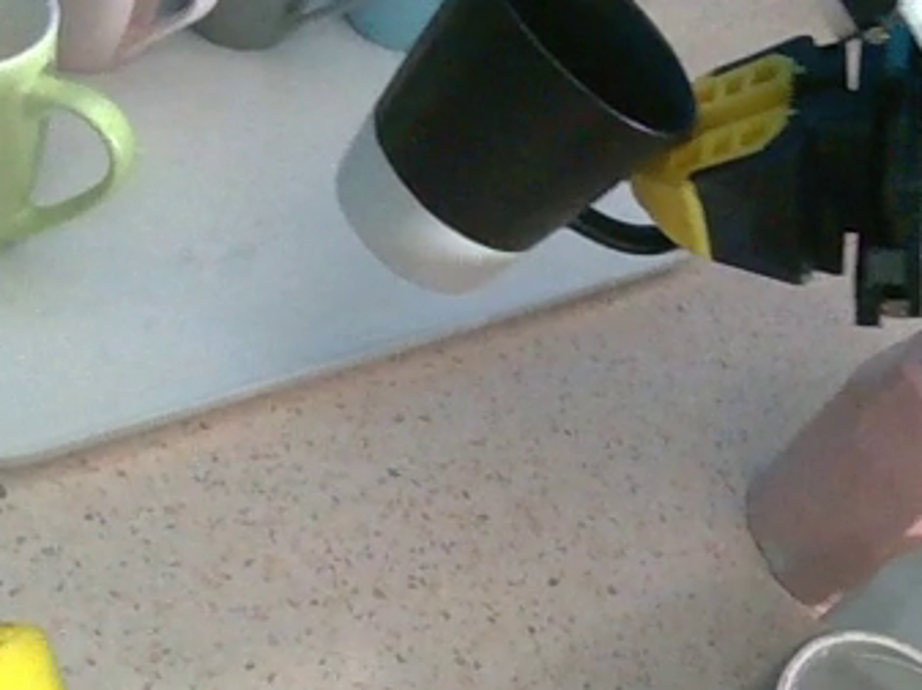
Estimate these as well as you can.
> If someone slid the tray seen at (217,286) over to the mug, would it travel up or down in the frame?
1. up
2. down
1.
> In the photo, is the tray seen at (217,286) right or left of the mug?
1. left
2. right
1.
> Would advancing the gripper 100 mm along its pointing direction carry the fingertips beyond the point level with the mug?
1. Yes
2. No
2.
